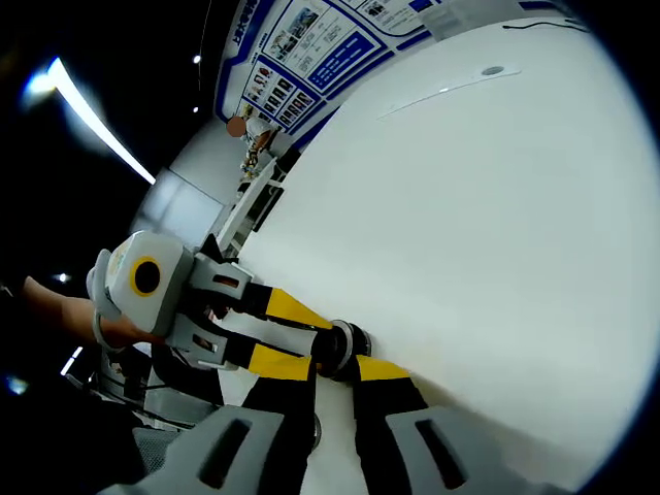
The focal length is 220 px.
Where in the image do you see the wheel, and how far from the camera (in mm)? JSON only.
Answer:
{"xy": [347, 337], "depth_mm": 131}

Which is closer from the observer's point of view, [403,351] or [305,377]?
[305,377]

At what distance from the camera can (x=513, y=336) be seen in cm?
7.3

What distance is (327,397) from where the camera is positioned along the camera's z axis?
0.137 meters

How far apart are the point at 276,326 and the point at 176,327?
12.8 centimetres

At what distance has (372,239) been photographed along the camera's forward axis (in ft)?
0.635

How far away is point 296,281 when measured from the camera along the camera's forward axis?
265mm

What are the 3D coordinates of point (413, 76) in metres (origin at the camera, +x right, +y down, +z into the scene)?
(0.191, -0.435, 0.370)

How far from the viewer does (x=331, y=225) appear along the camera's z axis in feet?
0.883

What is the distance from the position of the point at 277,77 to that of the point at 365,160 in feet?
9.254

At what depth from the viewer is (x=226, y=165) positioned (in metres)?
3.628

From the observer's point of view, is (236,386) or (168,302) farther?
(236,386)

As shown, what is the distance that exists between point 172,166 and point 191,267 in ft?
14.927

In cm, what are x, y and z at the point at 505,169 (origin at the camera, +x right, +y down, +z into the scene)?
(12.6, -6.3, 11.4)

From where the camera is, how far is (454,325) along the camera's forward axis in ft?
0.335

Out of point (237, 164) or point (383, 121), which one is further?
point (237, 164)

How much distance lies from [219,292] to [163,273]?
0.046m

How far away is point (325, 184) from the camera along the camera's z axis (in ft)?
1.212
